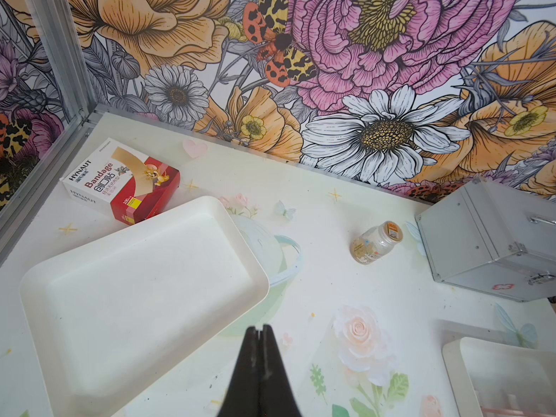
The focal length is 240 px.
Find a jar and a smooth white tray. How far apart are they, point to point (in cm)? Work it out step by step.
Jar: pixel (376, 242), depth ~ 43.7 cm
Smooth white tray: pixel (128, 302), depth ~ 33.0 cm
Difference in the image plane ~ 39.9 cm
Depth difference = 43.7 - 33.0 = 10.7 cm
Straight-line distance = sqrt(difference in the image plane**2 + depth difference**2) = sqrt(39.9**2 + 10.7**2) = 41.3 cm
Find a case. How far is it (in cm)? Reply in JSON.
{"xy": [508, 245], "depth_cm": 40.5}
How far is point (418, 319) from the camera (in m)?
0.459
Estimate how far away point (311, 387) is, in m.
0.346
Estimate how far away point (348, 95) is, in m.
0.465
